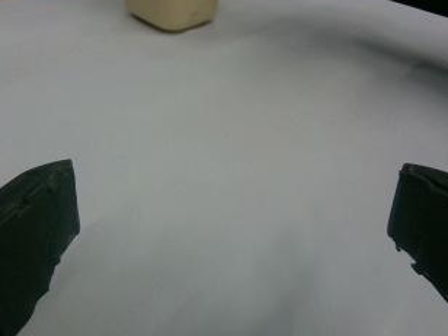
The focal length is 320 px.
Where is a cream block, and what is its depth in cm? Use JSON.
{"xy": [175, 8], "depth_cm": 30.8}
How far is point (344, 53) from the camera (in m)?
0.341
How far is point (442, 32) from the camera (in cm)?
41.8
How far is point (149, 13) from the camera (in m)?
0.324
